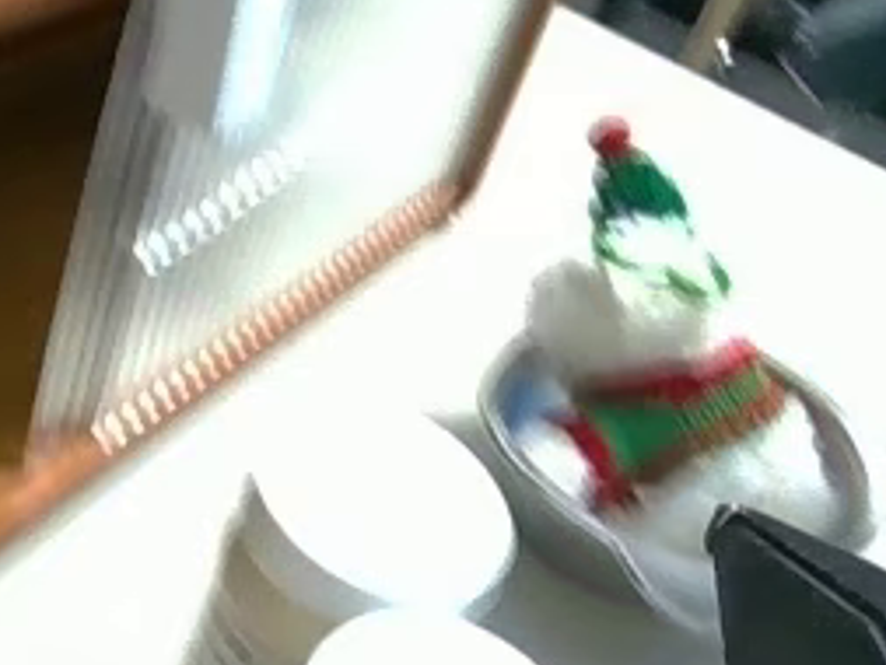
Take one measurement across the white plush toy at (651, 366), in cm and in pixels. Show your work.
Real size ≈ 6.2 cm
Edges: (557, 422), (732, 320)
Apparent size = √((732 - 557)² + (422 - 320)²) = 203 px
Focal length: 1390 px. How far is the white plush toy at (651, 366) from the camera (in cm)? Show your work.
Depth = focal length × real size / apparent size = 1390 × 6.2 / 203 = 42.5 cm
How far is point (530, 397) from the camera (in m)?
0.448
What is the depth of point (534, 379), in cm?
44.9
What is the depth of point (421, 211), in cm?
52.3
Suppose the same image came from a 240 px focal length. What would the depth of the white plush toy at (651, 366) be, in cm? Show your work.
Depth = focal length × real size / apparent size = 240 × 6.2 / 203 = 7.3 cm
